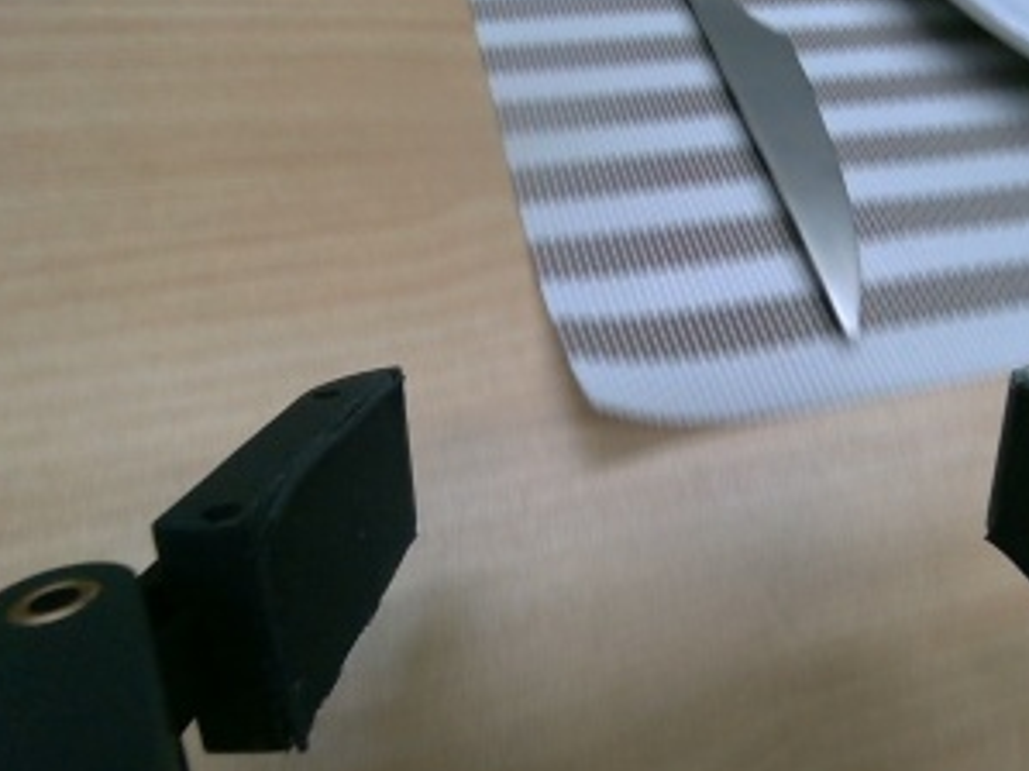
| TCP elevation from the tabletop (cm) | 1.8 |
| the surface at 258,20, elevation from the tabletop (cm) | 0.0 |
